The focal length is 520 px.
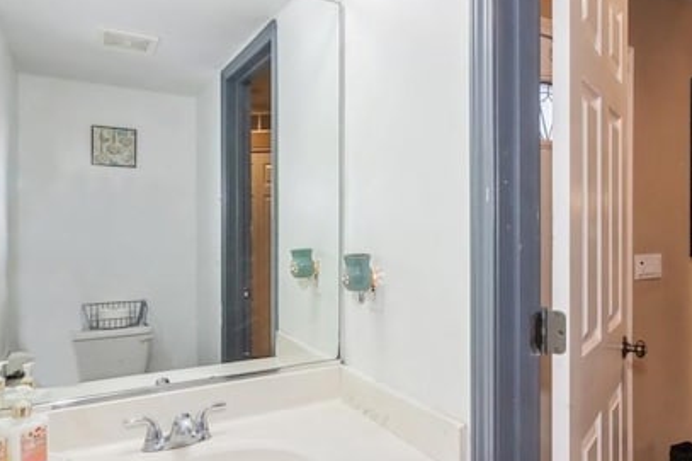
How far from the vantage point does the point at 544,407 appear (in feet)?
5.21

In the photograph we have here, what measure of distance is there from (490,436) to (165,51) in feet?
4.33

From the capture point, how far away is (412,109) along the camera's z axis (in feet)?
4.14

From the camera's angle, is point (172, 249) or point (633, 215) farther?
point (633, 215)

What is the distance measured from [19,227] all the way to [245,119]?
0.66 m

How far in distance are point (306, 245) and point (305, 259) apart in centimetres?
4

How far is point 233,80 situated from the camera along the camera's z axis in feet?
5.47

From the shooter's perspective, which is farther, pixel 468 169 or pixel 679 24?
pixel 679 24

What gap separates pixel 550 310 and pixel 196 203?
1038 mm

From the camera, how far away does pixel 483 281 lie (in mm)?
1011

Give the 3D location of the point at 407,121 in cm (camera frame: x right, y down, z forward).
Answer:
(16, -27, 128)

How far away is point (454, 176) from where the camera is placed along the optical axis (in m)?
1.10

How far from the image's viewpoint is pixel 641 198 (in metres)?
2.08

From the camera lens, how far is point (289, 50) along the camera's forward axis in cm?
165

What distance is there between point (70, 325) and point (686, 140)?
8.09 feet

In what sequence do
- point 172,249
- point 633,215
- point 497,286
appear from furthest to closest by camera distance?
point 633,215 > point 172,249 > point 497,286

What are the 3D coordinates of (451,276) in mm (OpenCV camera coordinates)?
(231, 99, 1120)

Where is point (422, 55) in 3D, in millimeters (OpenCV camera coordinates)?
(184, -415, 1217)

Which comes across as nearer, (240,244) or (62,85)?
(62,85)

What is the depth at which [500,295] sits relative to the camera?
100 centimetres

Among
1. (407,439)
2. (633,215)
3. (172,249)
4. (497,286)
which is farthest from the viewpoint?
(633,215)

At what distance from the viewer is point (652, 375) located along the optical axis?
2.14 m

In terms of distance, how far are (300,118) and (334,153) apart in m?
0.17
